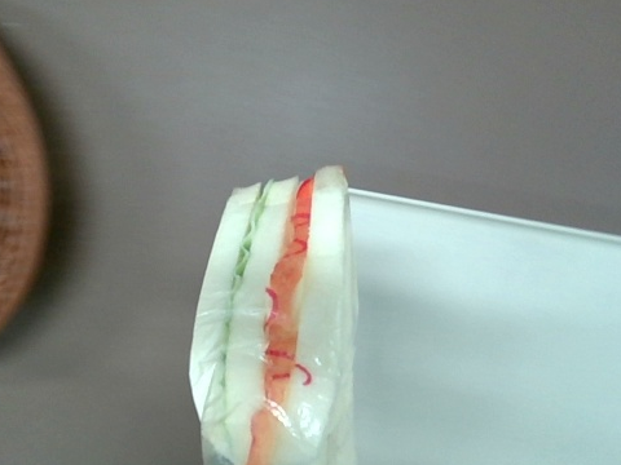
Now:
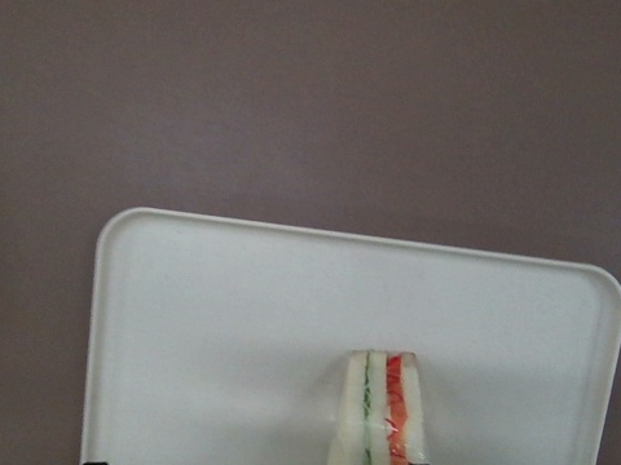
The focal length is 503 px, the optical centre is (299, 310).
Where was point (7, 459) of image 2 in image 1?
[166, 406]
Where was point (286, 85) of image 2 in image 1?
[465, 65]
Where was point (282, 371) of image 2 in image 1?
[430, 343]
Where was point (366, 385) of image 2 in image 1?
moved
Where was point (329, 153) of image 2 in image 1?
[500, 136]
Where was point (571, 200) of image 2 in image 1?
out of view
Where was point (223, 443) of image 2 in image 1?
[367, 405]
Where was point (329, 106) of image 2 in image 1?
[506, 89]
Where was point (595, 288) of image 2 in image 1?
out of view
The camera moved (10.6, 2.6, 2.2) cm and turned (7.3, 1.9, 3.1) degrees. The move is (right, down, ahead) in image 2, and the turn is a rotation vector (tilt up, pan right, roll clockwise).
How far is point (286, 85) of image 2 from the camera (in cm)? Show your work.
Match in image 1: (465, 65)
Lens distortion: small
Corrected for the turn = (465, 65) rotated by (-7.3, -1.9, -3.1) degrees = (428, 134)
Shift in x = 428 − 286 = 142 px
Pixels from centre = 428 − 299 = 129 px
Depth = (focal length × move right − pixels from centre × move ahead) / shift = (503 × 10.6 − 129 × 2.2) / 142 = (5331.8 − 283.8) / 142 = 5048 / 142 = 35.5 cm
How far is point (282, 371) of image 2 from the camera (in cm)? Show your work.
Match in image 1: (430, 343)
Lens distortion: small
Corrected for the turn = (430, 343) rotated by (-7.3, -1.9, -3.1) degrees = (418, 401)
Shift in x = 418 − 282 = 136 px
Pixels from centre = 418 − 299 = 119 px
Depth = (focal length × move right − pixels from centre × move ahead) / shift = (503 × 10.6 − 119 × 2.2) / 136 = (5331.8 − 261.8) / 136 = 5070 / 136 = 37.3 cm
